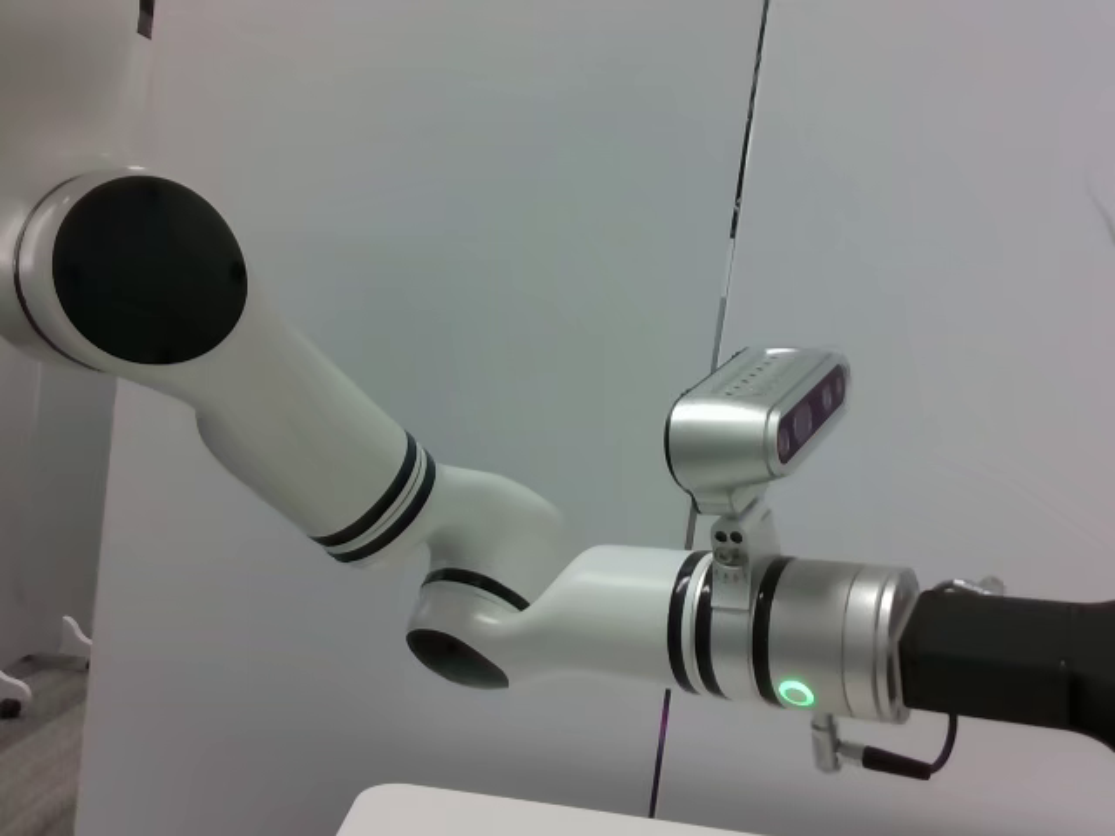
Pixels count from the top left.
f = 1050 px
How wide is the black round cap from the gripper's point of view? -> ~2.3 inches
